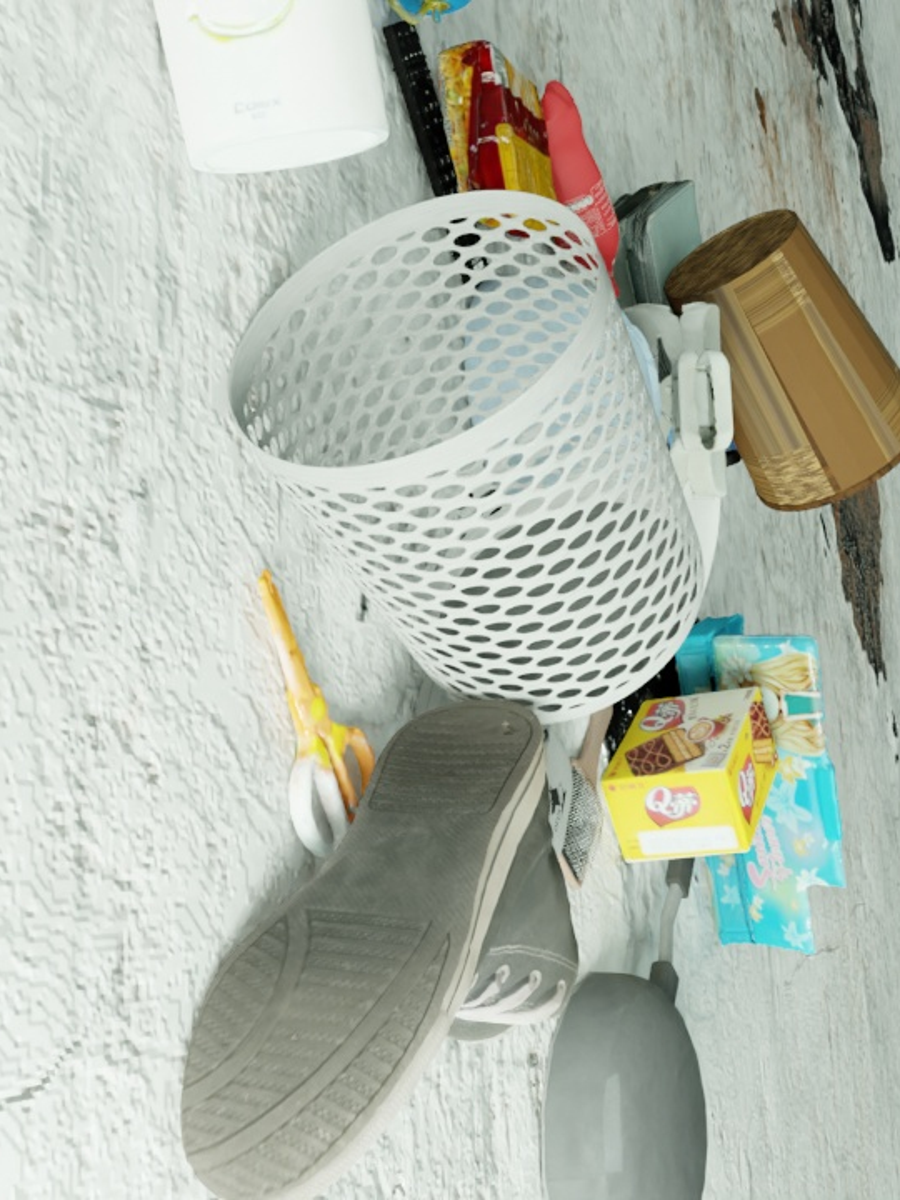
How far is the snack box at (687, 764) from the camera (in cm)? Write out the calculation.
Edges: (602, 774), (774, 774)
Actual size ≈ 10.9 cm
Size in the image = 774 − 602 = 172 px
Focal length ≈ 1530 px
Distance = focal length × actual size / size in the image = 1530 × 10.9 / 172 = 97.0 cm
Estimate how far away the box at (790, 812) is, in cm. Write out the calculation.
Edges: (739, 615), (786, 950)
Actual size ≈ 23.7 cm
Size in the image = √((786 − 739)² + (950 − 615)²) = 338 px
Distance = focal length × actual size / size in the image = 1530 × 23.7 / 338 = 107.3 cm
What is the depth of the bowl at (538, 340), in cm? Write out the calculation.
Edges: (447, 363), (672, 363)
Actual size ≈ 12.8 cm
Size in the image = 672 − 447 = 225 px
Distance = focal length × actual size / size in the image = 1530 × 12.8 / 225 = 87.0 cm
